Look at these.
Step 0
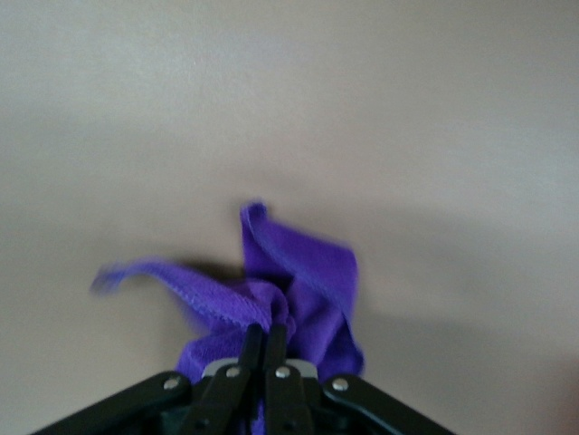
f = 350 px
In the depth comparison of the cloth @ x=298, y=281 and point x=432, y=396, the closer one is the cloth @ x=298, y=281.
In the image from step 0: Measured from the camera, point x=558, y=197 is 224 mm away.
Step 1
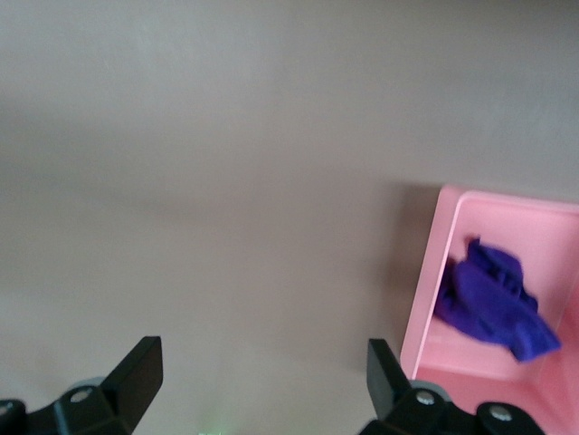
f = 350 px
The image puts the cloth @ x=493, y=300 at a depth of 477 mm.
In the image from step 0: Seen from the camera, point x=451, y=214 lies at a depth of 228 mm.
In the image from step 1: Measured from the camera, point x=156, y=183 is 543 mm away.
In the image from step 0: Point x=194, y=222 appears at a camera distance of 235 mm.
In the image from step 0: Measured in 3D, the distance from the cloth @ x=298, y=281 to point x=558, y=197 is 177 mm.
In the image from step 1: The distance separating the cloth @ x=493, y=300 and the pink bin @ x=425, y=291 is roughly 90 mm.
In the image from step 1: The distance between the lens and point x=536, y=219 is 496 mm.
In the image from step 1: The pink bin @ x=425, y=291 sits 492 mm from the camera.
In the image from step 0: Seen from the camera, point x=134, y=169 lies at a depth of 229 mm.
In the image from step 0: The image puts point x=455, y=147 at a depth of 220 mm.
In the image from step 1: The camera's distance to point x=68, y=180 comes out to 559 mm.
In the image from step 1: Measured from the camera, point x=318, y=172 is 512 mm away.
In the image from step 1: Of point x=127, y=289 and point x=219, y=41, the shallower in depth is point x=219, y=41.
